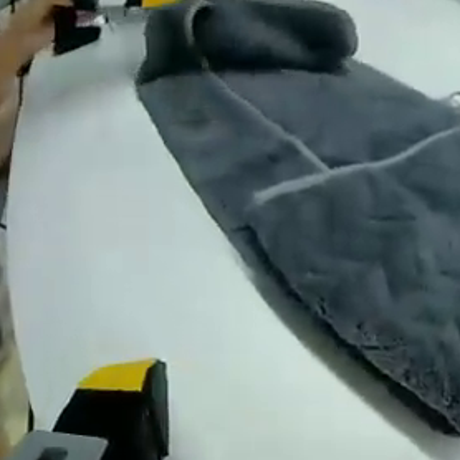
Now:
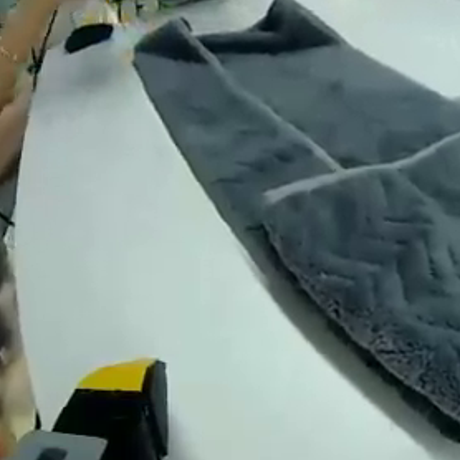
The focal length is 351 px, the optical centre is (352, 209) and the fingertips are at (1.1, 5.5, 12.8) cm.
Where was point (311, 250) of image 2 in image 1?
[299, 250]
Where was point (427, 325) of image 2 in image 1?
[412, 321]
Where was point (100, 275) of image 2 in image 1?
[94, 276]
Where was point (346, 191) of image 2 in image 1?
[332, 190]
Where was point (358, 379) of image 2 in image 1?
[346, 375]
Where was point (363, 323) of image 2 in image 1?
[349, 320]
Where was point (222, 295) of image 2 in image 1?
[214, 294]
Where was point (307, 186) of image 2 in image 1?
[294, 186]
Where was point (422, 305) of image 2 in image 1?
[407, 301]
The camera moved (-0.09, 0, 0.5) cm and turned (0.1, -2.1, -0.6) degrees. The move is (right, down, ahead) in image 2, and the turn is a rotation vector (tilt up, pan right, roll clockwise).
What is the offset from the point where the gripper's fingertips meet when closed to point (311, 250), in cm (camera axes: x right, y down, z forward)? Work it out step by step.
Same point in image 1: (299, 250)
Lens distortion: small
With the camera's turn undone = (299, 250) rotated by (-0.1, 2.1, 0.6) degrees = (312, 250)
Parallax in x = 312 − 311 = 1 px, too small to triangulate
Depth by eye ≈ 15.8 cm
Right of the camera = (x − centre x) × depth / focal length = (311 − 352) × 15.8 / 351 = -1.8 cm
Down from the camera = (y − centre y) × depth / focal length = (250 − 209) × 15.8 / 351 = 1.8 cm
From the fingertips = (right, down, depth) − fingertips = (-1.8, 1.8, 15.8) − (1.1, 5.5, 12.8) = (-2.9, -3.7, 3.0) cm
Is that point where the fingertips would close? no
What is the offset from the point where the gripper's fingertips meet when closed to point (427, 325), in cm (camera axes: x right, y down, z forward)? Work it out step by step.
Same point in image 1: (412, 321)
Lens distortion: small
With the camera's turn undone = (412, 321) rotated by (-0.1, 2.1, 0.6) degrees = (424, 323)
Parallax in x = 424 − 427 = -3 px, too small to triangulate
Depth by eye ≈ 13.8 cm
Right of the camera ≈ 3.1 cm
Down from the camera ≈ 4.8 cm
From the fingertips = (right, down, depth) − fingertips = (3.1, 4.8, 13.8) − (1.1, 5.5, 12.8) = (2.0, -0.7, 1.0) cm
Is that point where the fingertips would close? maybe
